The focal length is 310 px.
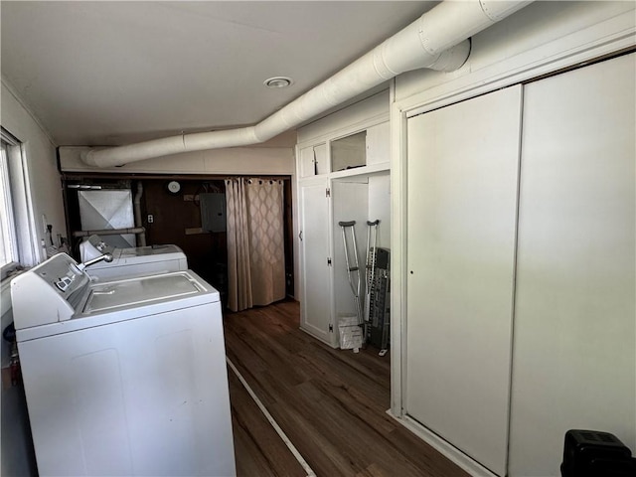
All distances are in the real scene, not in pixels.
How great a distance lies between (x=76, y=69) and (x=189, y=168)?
2.37 m

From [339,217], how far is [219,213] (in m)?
2.16

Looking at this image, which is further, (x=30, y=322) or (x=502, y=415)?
(x=502, y=415)

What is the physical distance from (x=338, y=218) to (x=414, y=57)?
191 centimetres

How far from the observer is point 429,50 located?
1.24 m

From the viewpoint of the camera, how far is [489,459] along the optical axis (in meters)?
1.62

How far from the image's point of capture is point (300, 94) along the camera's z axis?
2.17 metres

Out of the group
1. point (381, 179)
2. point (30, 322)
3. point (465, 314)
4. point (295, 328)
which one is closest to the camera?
point (30, 322)

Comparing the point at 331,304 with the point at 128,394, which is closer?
the point at 128,394

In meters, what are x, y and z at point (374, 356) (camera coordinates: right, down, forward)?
(0.54, 1.13, 2.98)

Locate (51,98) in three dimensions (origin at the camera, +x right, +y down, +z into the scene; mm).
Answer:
(-1676, -877, 1950)

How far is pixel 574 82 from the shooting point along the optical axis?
47.4 inches

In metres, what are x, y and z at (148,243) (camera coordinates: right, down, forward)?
(-2.26, 0.07, 4.14)

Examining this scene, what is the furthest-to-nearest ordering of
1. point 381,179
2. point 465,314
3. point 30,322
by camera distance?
1. point 381,179
2. point 465,314
3. point 30,322

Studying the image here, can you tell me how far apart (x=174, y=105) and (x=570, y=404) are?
112 inches

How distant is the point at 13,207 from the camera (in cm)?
177

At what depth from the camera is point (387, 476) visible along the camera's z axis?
1684 mm

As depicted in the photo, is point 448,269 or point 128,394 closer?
point 128,394

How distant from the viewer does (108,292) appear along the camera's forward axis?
1.54m

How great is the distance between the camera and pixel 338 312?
10.5ft

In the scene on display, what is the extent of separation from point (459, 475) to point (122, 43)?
269 centimetres

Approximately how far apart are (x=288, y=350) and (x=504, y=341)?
2.15 m

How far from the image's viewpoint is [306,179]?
3.34 meters
